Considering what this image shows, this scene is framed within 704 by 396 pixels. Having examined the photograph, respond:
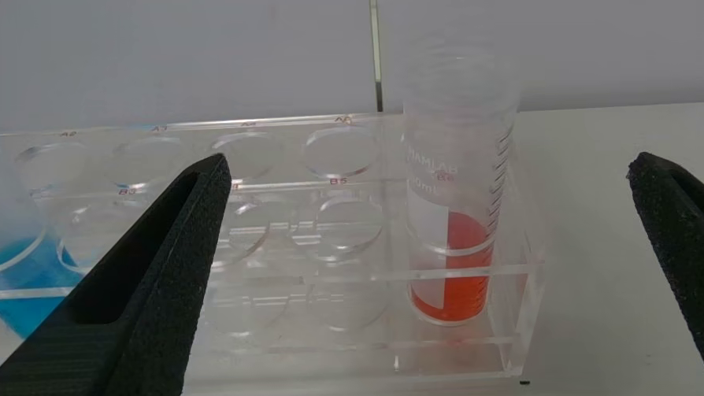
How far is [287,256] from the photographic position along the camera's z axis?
0.263 meters

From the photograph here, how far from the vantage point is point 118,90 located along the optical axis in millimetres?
328

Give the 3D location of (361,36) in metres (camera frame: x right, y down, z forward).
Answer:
(0.006, -0.096, 0.299)

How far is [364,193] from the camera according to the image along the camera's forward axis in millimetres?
286

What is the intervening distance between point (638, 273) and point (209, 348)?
20.4cm

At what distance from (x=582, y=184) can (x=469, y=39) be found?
108mm

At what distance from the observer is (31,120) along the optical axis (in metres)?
0.344

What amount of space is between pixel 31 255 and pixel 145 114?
0.185 m

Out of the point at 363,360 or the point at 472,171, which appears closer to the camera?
the point at 472,171

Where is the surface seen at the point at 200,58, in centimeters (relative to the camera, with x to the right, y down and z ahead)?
(-9.1, -8.4, 31.2)

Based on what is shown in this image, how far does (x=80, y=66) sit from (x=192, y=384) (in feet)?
0.679

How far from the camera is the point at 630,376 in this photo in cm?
20.3

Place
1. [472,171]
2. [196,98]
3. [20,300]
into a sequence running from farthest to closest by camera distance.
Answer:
[196,98] > [20,300] > [472,171]

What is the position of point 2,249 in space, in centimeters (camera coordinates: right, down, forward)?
(-11.4, 1.7, 17.4)

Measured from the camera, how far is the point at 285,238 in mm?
270

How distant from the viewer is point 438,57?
30.9 centimetres

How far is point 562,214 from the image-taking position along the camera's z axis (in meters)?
0.264

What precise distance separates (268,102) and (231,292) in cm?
13.2

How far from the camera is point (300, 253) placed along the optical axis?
0.262 meters

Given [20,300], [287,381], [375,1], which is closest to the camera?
[20,300]

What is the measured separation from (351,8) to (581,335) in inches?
8.24

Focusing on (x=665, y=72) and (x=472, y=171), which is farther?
(x=665, y=72)

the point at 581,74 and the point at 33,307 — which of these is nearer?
the point at 33,307
